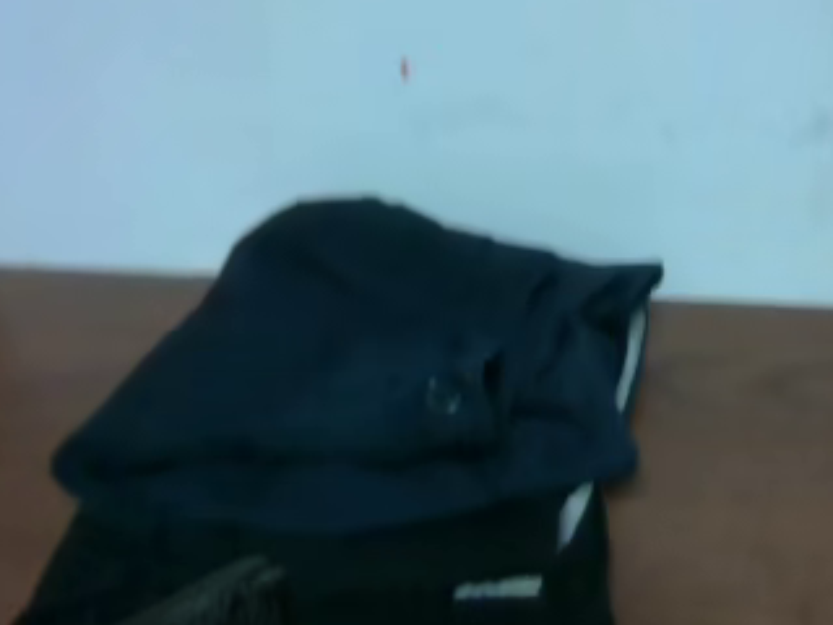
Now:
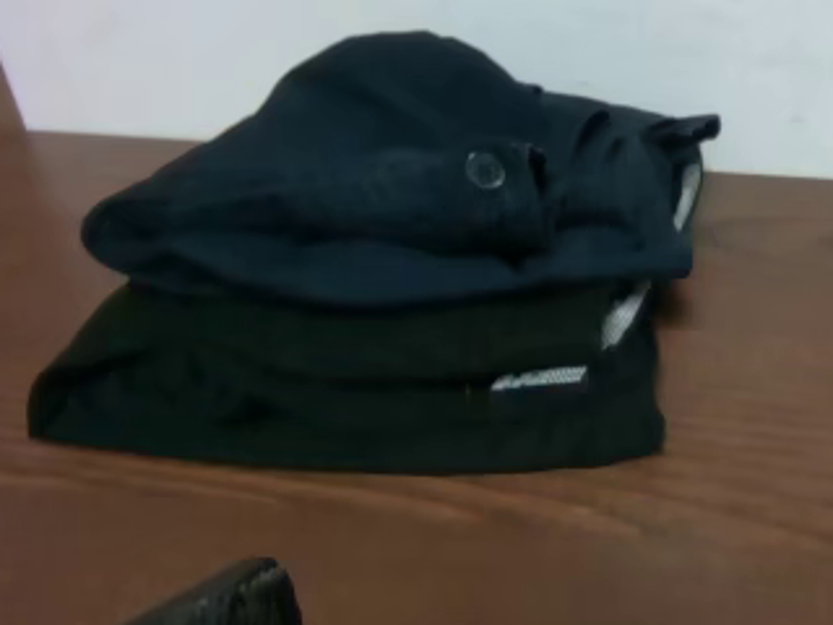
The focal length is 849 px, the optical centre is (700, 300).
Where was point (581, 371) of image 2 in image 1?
[538, 581]
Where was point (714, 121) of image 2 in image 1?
[657, 270]
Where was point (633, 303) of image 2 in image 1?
[584, 490]
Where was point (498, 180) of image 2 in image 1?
[454, 404]
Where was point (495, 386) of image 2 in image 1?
[457, 595]
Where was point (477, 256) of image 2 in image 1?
[436, 473]
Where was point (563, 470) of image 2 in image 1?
out of view
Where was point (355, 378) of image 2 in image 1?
[324, 601]
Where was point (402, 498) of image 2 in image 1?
out of view
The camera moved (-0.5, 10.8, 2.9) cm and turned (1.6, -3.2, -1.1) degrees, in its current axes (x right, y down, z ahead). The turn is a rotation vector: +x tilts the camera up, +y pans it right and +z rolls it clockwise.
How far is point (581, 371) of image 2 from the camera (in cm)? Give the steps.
Same point in image 1: (538, 581)
Lens distortion: small
With the camera's turn undone = (538, 581) rotated by (-1.6, 3.2, 1.1) degrees = (580, 602)
Parallax in y = 602 - 371 = 231 px
Pixels from centre = 602 - 300 = 302 px
Depth = (focal length * move down - pixels from centre * move ahead) / parallax = (849 * 10.8 - 302 * 2.9) / 231 = (9169.2 - 875.8) / 231 = 8293.4 / 231 = 35.9 cm
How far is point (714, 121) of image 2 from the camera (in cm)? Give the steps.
Same point in image 1: (657, 270)
Lens distortion: small
With the camera's turn undone = (657, 270) rotated by (-1.6, 3.2, 1.1) degrees = (705, 293)
Parallax in y = 293 - 121 = 172 px
Pixels from centre = 293 - 300 = -7 px
Depth = (focal length * move down - pixels from centre * move ahead) / parallax = (849 * 10.8 - (-7) * 2.9) / 172 = (9169.2 - (-20.3)) / 172 = 9189.5 / 172 = 53.4 cm
